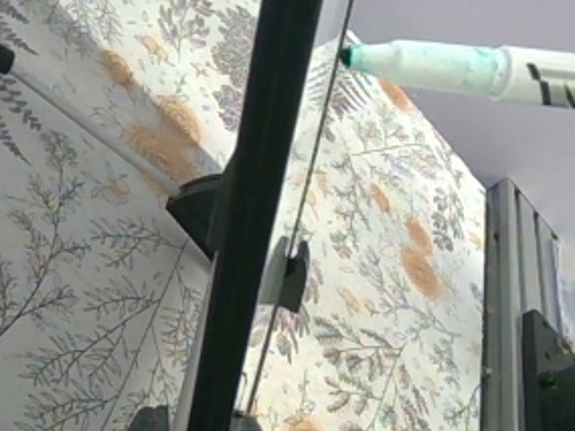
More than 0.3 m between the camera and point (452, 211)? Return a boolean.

true

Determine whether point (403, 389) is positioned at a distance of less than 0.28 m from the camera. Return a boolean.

false

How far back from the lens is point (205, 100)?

47.0 cm

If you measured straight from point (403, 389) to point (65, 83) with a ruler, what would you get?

22.7 cm

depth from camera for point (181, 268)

36.4 cm

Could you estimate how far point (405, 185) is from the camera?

63.1 cm

